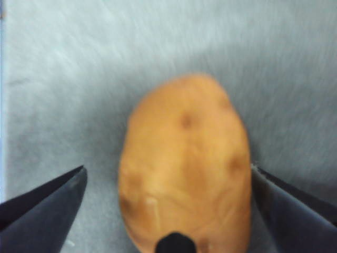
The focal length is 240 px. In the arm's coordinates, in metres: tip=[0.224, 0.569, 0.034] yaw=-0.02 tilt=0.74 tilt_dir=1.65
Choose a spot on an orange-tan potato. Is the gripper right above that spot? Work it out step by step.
Orange-tan potato: at (185, 169)
Where the gripper would land: (172, 171)
Gap right in the image ≈ 0.009 m
Gap up in the image ≈ -0.007 m
Image right, in the arm's axes = (cos(yaw), sin(yaw)) = (cos(-0.02), sin(-0.02)) = (1.000, -0.020)
Image up, in the arm's axes = (-sin(yaw), cos(yaw)) = (0.020, 1.000)
Move = gap right × image right + gap up × image up = 0.009 × (1.000, -0.020) + (-0.007) × (0.020, 1.000) = (0.009, -0.007) m
New position = tip + move = (0.224, 0.569) + (0.009, -0.007) = (0.233, 0.562) m
Distance to move = √(0.009² + (-0.007)²) = 0.011 m
Lined up (within 0.02 m)? 0.011 < 0.02, so yes
